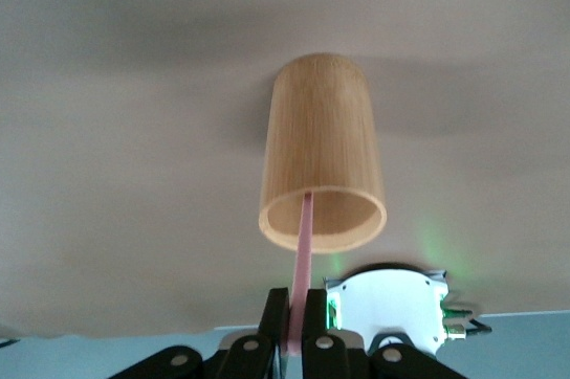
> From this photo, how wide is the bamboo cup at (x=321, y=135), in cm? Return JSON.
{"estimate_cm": 7.5}
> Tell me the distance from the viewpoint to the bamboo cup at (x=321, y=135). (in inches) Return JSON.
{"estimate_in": 10.1}
